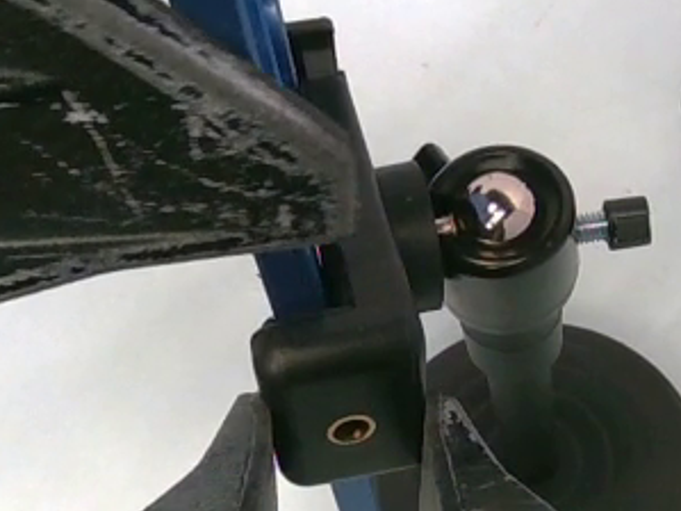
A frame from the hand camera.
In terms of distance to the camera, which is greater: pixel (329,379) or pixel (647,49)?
pixel (647,49)
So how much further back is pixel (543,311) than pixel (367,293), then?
41 mm
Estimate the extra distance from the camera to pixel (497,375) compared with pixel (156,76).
118 mm
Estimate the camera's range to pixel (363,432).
131 mm
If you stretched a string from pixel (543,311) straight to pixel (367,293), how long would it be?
54 mm
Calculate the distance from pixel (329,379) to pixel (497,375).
93 mm
